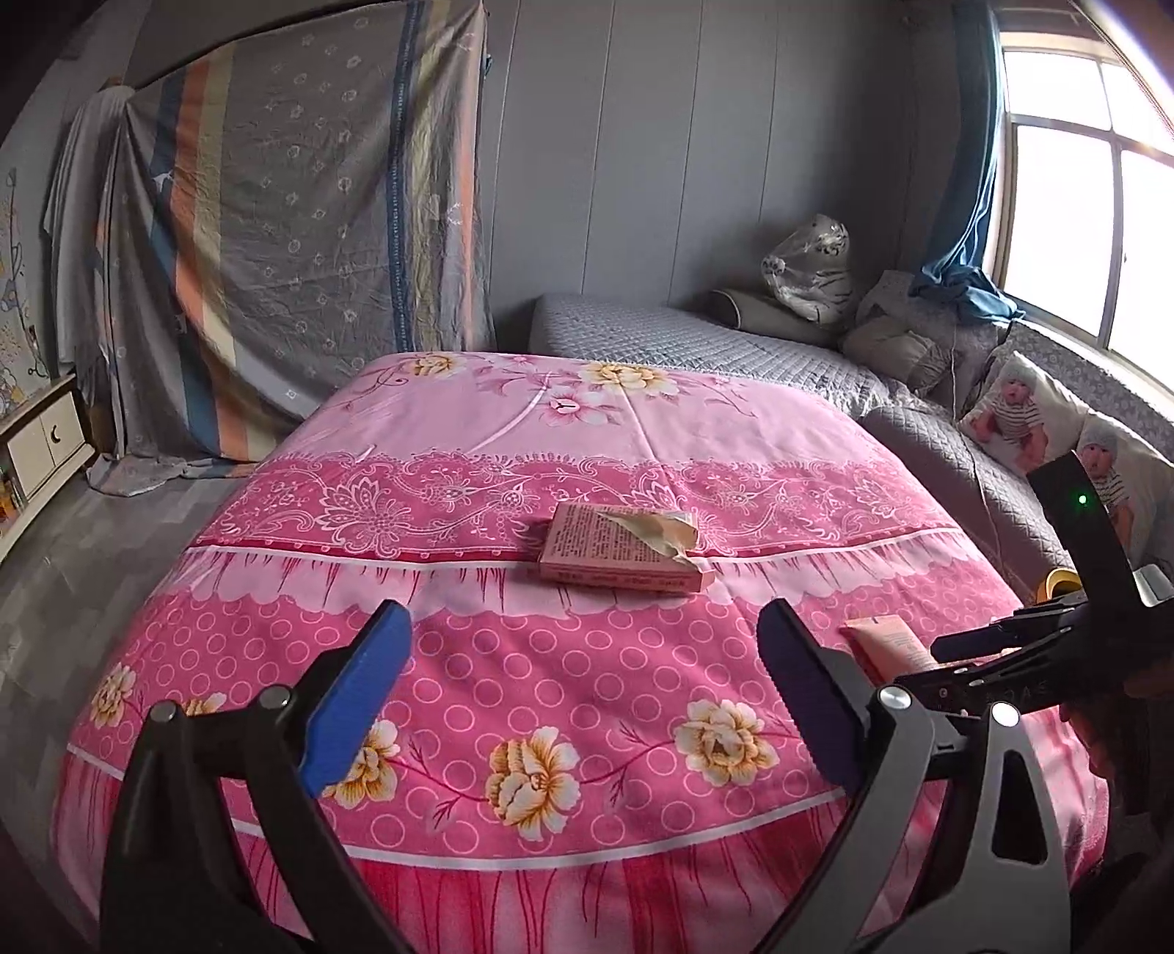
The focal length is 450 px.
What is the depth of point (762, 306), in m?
1.726
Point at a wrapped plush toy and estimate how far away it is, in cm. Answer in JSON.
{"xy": [808, 268], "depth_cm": 165.4}
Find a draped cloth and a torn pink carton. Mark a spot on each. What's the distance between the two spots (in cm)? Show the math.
Draped cloth: at (294, 243), depth ≈ 106.1 cm
Torn pink carton: at (624, 547), depth ≈ 27.1 cm
Difference across the image ≈ 122.6 cm
Depth difference = 106.1 − 27.1 = 79.0 cm
Straight-line distance = √(difference across the image² + depth difference²) = √(122.6² + 79.0²) = 145.8 cm
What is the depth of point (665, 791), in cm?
15.8
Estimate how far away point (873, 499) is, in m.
0.383
